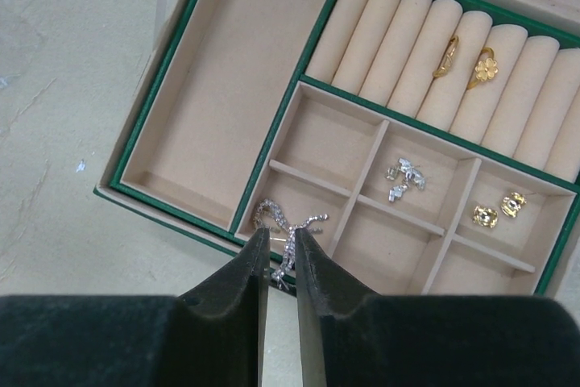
From the camera's view, to reach the box seen at 244,133, which way must the gold stud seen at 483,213 travel horizontally?
left
With the gold stud as the fixed target, is the box seen at 244,133 moved down or up in the image?
down
